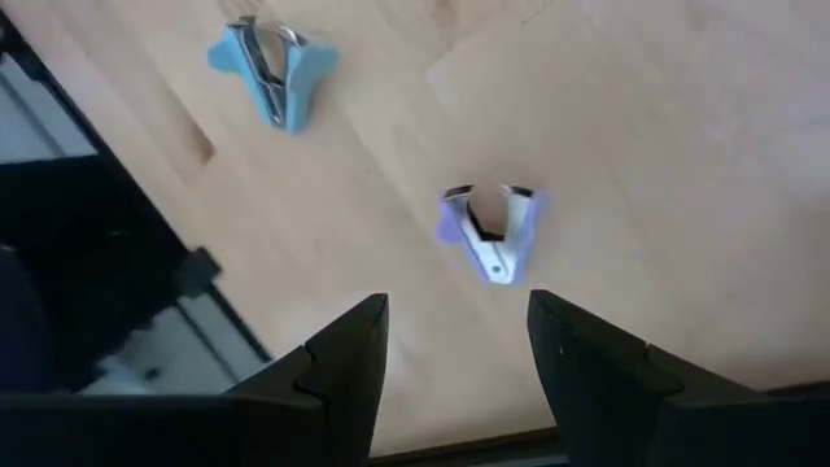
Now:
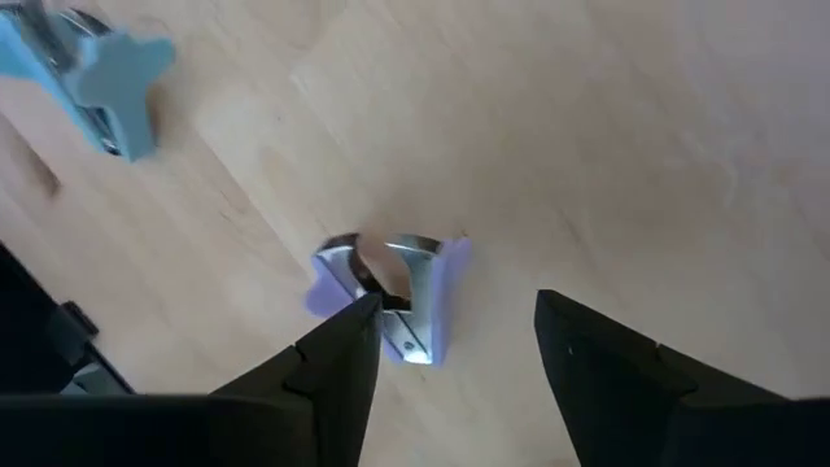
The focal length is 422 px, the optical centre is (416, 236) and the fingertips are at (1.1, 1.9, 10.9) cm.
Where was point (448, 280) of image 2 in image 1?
[533, 216]
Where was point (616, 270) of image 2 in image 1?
[646, 210]
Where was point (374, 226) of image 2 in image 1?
[473, 180]
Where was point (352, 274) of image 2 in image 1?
[466, 214]
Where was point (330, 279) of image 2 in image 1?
[450, 218]
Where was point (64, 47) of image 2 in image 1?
[259, 48]
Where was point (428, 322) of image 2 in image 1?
[515, 251]
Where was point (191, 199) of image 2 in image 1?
[329, 162]
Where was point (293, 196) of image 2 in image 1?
[414, 160]
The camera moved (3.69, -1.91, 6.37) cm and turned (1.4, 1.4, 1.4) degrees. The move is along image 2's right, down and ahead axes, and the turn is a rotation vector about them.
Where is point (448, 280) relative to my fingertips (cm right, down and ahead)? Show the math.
Same point in image 1: (533, 216)
Lens distortion: small
With the camera's turn undone = (533, 216) rotated by (-1.4, -1.4, -1.4) degrees = (521, 224)
Disparity in x = 521 - 448 = 73 px
Pixels from centre = 521 - 416 = 105 px
Depth = (focal length * move right - pixels from centre * move ahead) / disparity = (422 * 3.69 - 105 * 6.37) / 73 = (1557.18 - 668.85) / 73 = 888.33 / 73 = 12.2 cm
Right of the camera = (x - centre x) * depth / focal length = (448 - 416) * 12.2 / 422 = 0.9 cm
Down from the camera = (y - centre y) * depth / focal length = (280 - 236) * 12.2 / 422 = 1.3 cm
From the fingertips = (right, down, depth) - fingertips = (0.9, 1.3, 12.2) - (1.1, 1.9, 10.9) = (-0.2, -0.6, 1.3) cm
Between the fingers? maybe
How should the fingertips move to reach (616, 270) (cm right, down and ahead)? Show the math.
Same point in image 1: (646, 210)
Lens distortion: small
With the camera's turn undone = (646, 210) rotated by (-1.4, -1.4, -1.4) degrees = (632, 215)
Disparity in y = 215 - 270 = -55 px
Pixels from centre = 215 - 236 = -21 px
Depth = (focal length * move down - pixels from centre * move ahead) / disparity = (422 * (-1.91) - (-21) * 6.37) / (-55) = (-806.02 - (-133.77)) / (-55) = -672.25 / (-55) = 12.2 cm
Right of the camera = (x - centre x) * depth / focal length = (616 - 416) * 12.2 / 422 = 5.8 cm
Down from the camera = (y - centre y) * depth / focal length = (270 - 236) * 12.2 / 422 = 1.0 cm
From the fingertips = (right, down, depth) - fingertips = (5.8, 1.0, 12.2) - (1.1, 1.9, 10.9) = (4.7, -0.9, 1.3) cm
Between the fingers? no
